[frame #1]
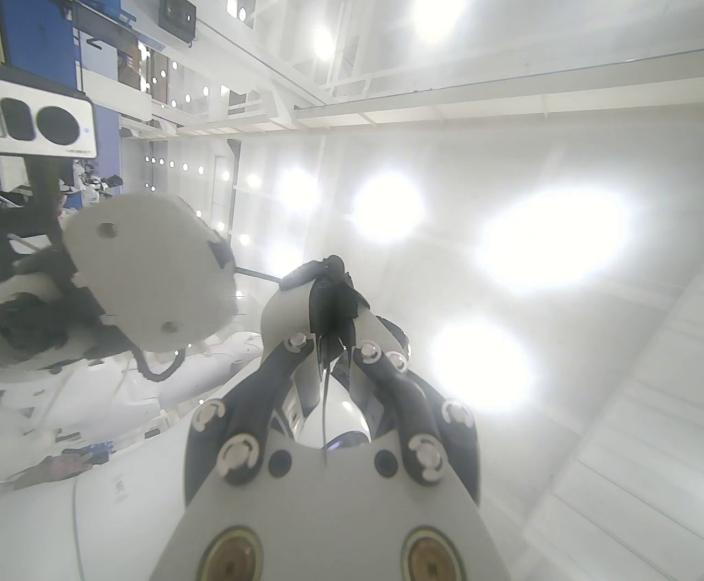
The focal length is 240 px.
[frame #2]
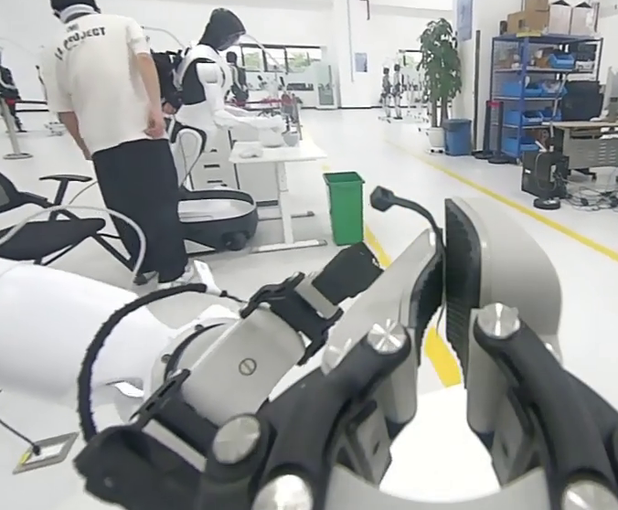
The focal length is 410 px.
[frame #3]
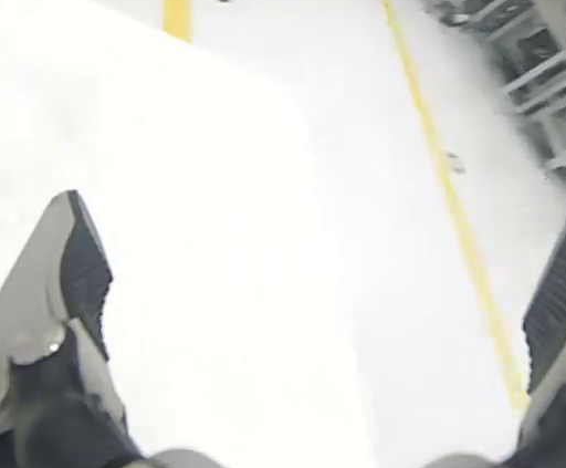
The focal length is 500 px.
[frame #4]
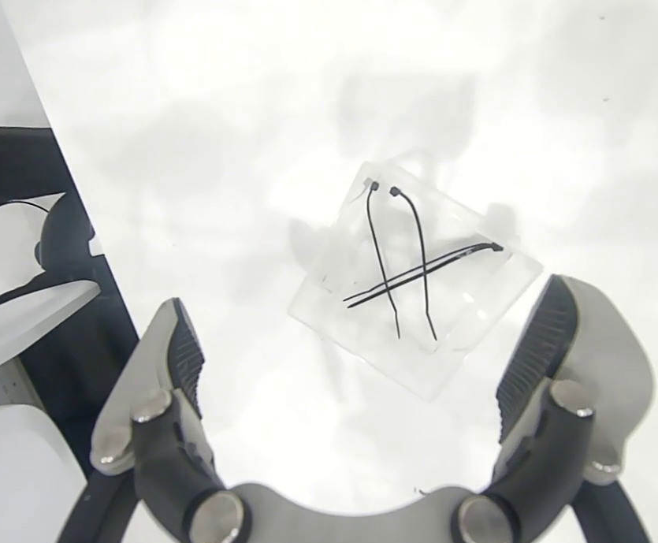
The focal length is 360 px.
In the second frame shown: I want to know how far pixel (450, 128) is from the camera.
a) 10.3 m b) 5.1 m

b

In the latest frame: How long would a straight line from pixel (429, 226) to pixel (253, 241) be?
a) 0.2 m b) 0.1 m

b

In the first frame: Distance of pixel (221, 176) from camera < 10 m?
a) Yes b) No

a

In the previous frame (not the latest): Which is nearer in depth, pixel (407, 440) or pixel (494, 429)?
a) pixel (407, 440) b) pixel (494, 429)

a

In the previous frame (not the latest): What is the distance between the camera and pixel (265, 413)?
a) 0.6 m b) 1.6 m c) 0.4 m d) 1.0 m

c

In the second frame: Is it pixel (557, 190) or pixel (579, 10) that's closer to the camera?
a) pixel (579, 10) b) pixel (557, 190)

b

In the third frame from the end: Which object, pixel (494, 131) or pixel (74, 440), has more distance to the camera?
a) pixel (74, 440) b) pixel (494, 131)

b

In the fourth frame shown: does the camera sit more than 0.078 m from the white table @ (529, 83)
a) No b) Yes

b

